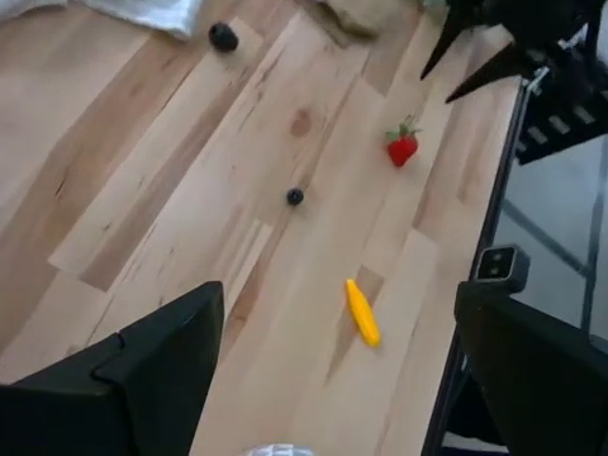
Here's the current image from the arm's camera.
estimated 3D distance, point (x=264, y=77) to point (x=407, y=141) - 6.5 inches
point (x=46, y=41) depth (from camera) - 12.7 inches
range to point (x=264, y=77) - 16.0 inches
